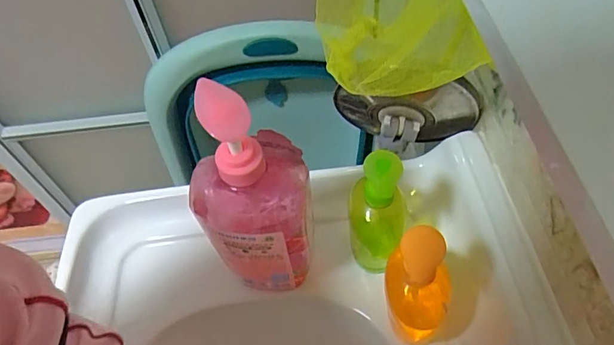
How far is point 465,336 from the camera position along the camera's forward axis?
44.5cm

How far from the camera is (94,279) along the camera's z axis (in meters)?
0.534

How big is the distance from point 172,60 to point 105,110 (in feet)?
0.815

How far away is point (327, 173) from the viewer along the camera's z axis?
1.799 ft

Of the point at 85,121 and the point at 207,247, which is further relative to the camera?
the point at 85,121

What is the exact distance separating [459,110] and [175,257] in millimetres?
364

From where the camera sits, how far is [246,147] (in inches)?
13.12

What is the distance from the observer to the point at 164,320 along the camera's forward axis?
508 millimetres

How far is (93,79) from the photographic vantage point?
883 millimetres

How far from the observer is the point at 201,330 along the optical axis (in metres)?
0.506

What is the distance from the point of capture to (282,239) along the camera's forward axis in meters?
0.384

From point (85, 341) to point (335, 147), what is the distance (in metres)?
0.757

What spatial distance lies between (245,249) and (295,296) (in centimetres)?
13.8

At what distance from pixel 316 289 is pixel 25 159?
82.8cm

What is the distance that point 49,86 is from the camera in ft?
2.935

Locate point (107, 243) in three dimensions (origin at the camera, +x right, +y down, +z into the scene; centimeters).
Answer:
(-23.5, 8.4, 54.3)

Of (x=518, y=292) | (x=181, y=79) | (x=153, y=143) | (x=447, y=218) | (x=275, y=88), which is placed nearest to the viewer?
(x=518, y=292)

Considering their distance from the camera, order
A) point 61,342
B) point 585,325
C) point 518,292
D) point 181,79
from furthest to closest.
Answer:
point 181,79
point 518,292
point 585,325
point 61,342

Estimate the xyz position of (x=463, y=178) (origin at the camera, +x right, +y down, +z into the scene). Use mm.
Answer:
(173, 6, 508)

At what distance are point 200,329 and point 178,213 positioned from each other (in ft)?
0.443

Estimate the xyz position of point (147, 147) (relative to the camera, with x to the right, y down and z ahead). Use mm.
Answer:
(-346, -54, 997)

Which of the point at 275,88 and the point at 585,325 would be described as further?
the point at 275,88

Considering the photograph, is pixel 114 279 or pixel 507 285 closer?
pixel 507 285
